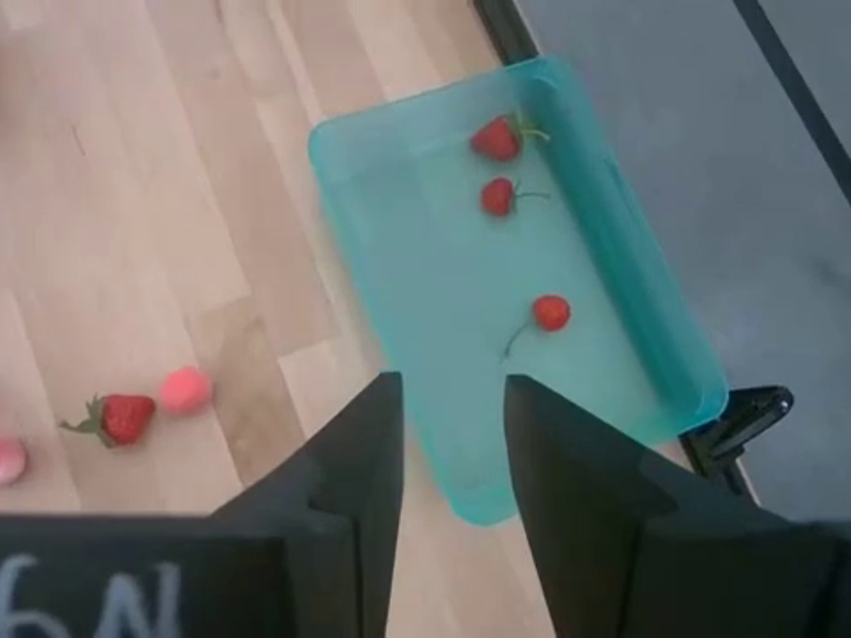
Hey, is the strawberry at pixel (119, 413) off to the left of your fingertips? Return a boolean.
true
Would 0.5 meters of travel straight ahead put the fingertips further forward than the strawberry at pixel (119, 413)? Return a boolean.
true
